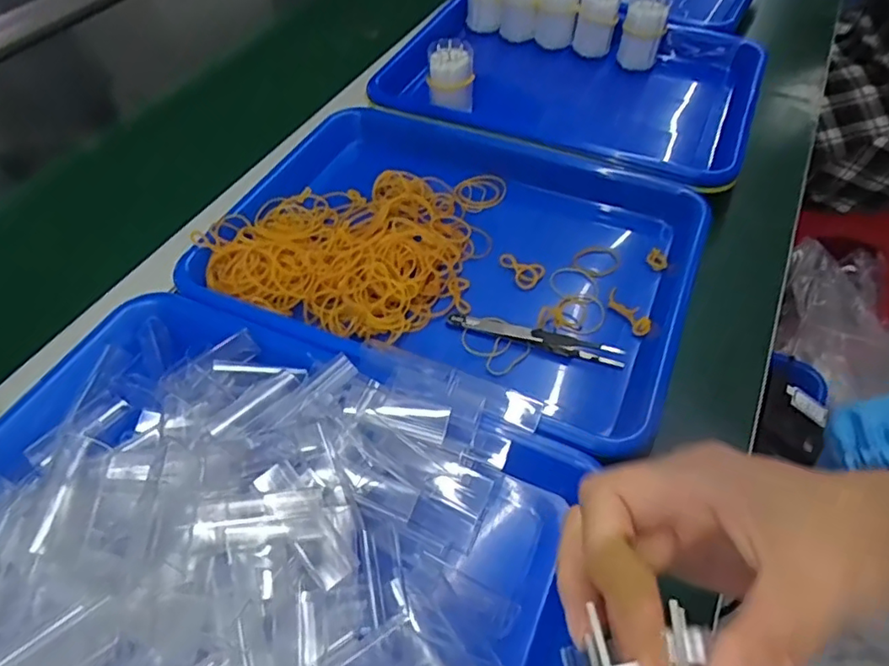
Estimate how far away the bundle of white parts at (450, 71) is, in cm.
51.3
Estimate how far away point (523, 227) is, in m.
0.418
